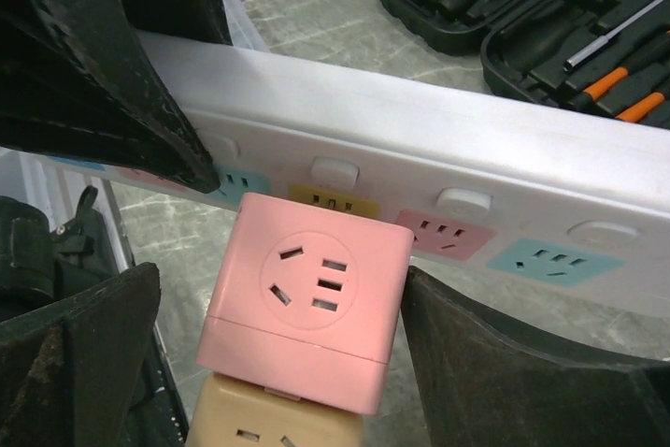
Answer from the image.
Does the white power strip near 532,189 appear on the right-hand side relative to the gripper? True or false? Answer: True
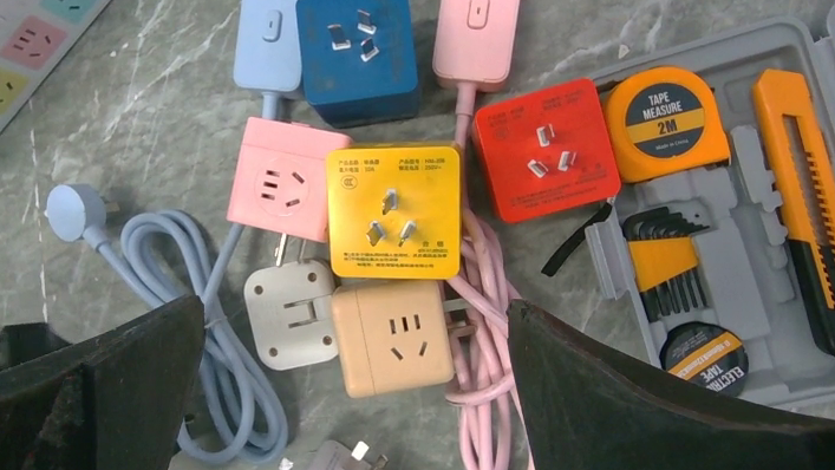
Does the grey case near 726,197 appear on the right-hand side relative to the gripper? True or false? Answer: True
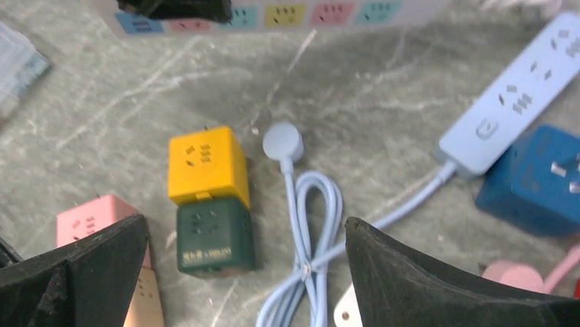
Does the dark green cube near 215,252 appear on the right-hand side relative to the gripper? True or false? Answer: False
